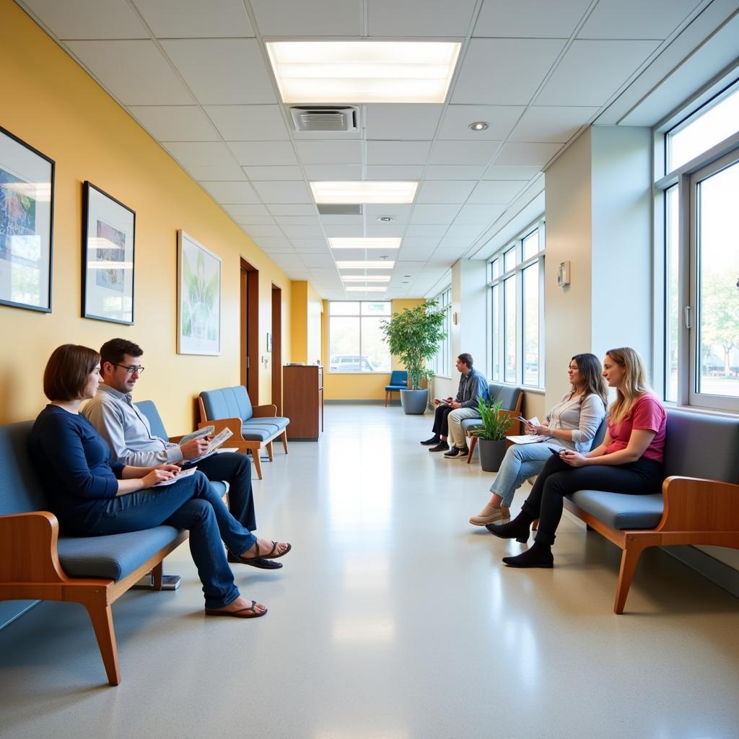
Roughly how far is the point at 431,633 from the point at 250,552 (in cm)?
106

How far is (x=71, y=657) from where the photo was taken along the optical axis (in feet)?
6.84

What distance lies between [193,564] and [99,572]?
128 cm

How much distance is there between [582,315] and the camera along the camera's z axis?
418 centimetres

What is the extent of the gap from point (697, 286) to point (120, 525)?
3.53m

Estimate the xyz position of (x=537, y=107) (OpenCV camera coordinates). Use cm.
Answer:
(111, -174, 369)

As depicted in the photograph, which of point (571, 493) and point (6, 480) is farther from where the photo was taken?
point (571, 493)

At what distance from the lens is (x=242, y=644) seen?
2174 mm

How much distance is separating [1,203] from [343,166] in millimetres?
2984

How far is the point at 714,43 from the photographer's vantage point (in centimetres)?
292

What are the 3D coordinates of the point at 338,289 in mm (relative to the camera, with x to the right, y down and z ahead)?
(-720, -1828, 12773)

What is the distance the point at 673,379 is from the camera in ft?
12.5

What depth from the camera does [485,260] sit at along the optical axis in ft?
29.5

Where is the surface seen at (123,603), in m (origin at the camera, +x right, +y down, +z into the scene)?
(-1.13, 1.08, 2.56)

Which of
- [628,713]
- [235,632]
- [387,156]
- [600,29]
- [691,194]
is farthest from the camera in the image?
[387,156]

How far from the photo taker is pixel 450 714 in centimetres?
175

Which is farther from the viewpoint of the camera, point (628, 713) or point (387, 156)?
point (387, 156)

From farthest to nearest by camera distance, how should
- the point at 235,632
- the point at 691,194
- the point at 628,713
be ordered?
the point at 691,194
the point at 235,632
the point at 628,713

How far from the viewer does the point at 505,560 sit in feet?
10.1

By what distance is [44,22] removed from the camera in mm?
2699

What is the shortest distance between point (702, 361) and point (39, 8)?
4.07 m

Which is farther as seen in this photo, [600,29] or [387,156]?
[387,156]

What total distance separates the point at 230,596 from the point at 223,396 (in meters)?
3.49
